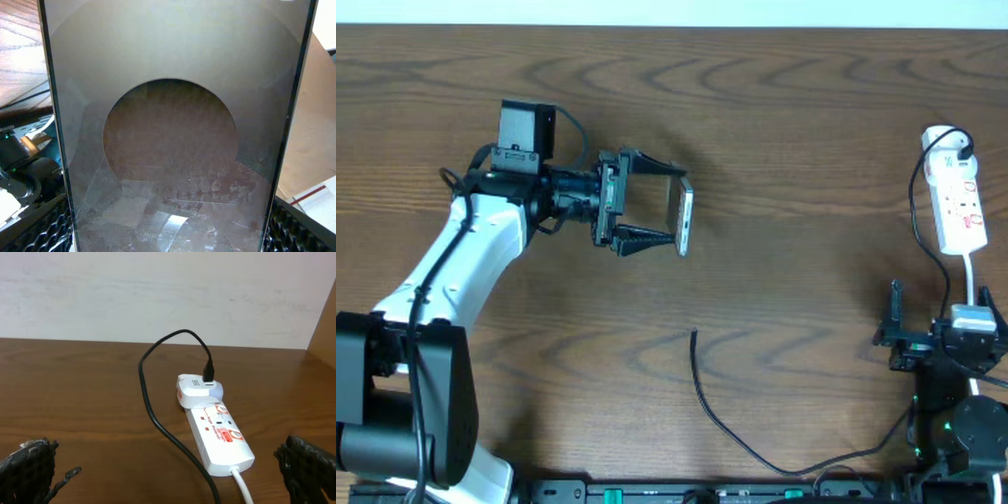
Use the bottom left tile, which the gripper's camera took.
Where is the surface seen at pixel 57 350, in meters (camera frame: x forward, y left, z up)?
(0.535, 0.263, 0.066)

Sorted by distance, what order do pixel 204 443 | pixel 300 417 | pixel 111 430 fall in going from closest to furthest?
pixel 204 443, pixel 111 430, pixel 300 417

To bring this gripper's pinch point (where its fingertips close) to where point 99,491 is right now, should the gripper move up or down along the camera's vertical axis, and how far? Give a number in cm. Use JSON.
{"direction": "down", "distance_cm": 9.2}

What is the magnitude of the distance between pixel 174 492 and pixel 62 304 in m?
0.490

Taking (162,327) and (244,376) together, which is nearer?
(244,376)

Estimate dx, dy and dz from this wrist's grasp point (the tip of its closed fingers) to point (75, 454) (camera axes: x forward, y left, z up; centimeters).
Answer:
(19.5, 11.6, -6.4)

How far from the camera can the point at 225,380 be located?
1.625ft

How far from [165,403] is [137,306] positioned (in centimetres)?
29.1

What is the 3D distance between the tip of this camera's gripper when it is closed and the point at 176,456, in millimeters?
221

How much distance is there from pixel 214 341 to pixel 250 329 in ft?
0.360

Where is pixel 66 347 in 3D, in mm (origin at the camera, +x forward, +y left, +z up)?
(555, 252, 75)

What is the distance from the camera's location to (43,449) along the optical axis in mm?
88

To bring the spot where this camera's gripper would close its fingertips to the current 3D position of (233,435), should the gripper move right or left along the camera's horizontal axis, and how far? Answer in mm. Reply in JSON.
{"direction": "right", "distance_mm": 92}

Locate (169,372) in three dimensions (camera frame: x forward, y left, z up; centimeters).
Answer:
(50.2, -0.4, 1.3)

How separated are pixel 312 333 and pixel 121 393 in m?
0.616

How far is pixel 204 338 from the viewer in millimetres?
647

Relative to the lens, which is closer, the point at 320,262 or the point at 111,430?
the point at 111,430

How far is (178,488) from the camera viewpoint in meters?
0.265

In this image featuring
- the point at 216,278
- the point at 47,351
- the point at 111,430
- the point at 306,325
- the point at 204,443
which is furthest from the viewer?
the point at 306,325

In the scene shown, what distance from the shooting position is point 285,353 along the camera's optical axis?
0.666 meters

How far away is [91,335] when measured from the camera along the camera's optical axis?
59.0 centimetres

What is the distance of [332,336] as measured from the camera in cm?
62.6

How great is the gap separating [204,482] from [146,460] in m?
0.076

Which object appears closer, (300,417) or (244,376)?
(300,417)

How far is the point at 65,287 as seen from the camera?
0.520 m

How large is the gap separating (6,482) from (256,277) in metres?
0.650

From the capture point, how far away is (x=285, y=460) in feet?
0.282
